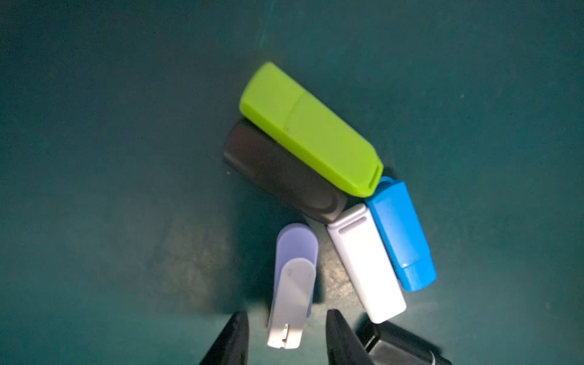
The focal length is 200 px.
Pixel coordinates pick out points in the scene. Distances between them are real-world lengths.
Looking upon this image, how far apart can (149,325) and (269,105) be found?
11.4 cm

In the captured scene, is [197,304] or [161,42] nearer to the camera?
[161,42]

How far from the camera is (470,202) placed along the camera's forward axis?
0.096 metres

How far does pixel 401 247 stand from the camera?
0.090 m

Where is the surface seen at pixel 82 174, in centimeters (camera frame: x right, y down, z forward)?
(-8.3, -0.6, 8.2)

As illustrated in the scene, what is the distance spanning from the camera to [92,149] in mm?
80

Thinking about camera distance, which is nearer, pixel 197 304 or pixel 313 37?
pixel 313 37

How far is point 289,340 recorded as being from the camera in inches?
3.66

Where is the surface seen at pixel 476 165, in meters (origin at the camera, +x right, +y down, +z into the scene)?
(0.085, -0.011, 0.092)

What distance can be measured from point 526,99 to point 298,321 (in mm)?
132

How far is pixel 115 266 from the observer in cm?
9.3

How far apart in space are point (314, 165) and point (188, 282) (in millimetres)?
78

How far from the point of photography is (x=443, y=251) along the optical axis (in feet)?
0.335

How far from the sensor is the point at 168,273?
0.311 feet

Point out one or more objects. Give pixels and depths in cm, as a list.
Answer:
- pale swivel cap (292,284): 8.6 cm

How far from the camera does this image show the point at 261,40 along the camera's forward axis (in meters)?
0.075

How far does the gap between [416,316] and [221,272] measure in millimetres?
106
